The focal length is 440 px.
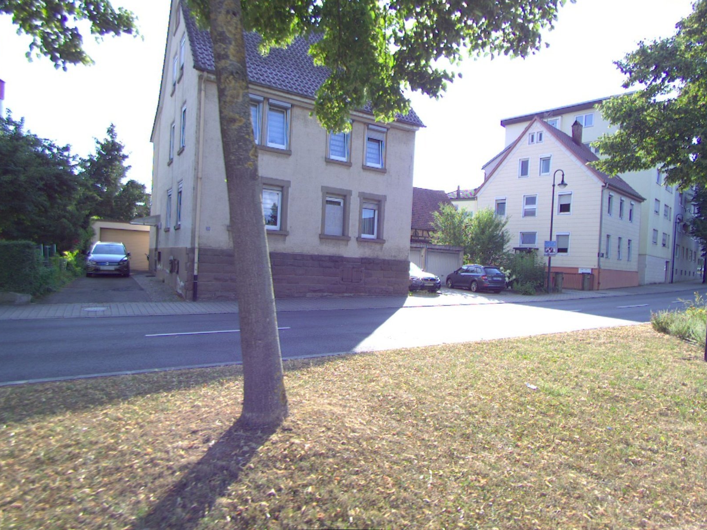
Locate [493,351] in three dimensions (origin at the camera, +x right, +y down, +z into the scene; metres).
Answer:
(2.13, 1.27, 6.67)

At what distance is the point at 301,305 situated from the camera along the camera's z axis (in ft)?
46.5

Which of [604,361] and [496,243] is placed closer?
[604,361]

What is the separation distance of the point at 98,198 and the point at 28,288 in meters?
29.4

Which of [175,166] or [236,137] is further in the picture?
[175,166]

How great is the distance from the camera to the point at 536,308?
50.9 feet

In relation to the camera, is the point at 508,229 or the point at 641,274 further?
the point at 641,274

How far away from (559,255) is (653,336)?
24890 mm

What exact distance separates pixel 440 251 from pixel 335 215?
42.8 feet

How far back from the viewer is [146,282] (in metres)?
17.0

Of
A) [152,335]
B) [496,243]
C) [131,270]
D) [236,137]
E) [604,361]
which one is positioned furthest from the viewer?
[496,243]

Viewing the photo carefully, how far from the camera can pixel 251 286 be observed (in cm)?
315

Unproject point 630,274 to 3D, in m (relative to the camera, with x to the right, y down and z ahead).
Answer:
(22.40, 0.73, 35.70)

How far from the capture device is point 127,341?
7258mm

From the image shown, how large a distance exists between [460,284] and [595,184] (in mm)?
12402

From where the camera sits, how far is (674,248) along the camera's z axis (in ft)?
163

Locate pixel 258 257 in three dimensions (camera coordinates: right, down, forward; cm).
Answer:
(-70, -5, 319)

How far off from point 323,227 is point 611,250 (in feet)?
83.7

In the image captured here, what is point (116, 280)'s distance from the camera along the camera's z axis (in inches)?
668

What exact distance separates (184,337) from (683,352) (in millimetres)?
8572

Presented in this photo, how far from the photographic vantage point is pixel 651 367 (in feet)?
19.7

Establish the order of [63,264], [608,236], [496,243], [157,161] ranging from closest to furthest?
[63,264] → [157,161] → [496,243] → [608,236]

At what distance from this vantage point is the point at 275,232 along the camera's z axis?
15861 mm
